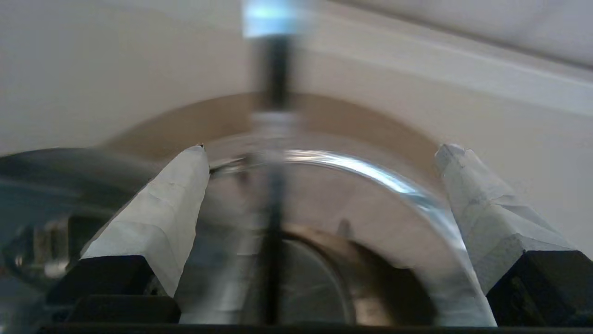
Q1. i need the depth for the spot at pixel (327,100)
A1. Approximately 207 millimeters.

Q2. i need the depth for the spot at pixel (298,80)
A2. Approximately 210 millimeters.

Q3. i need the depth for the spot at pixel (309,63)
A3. Approximately 214 millimeters.

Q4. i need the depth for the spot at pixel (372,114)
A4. Approximately 209 millimeters.

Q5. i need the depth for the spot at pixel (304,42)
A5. Approximately 221 millimeters.

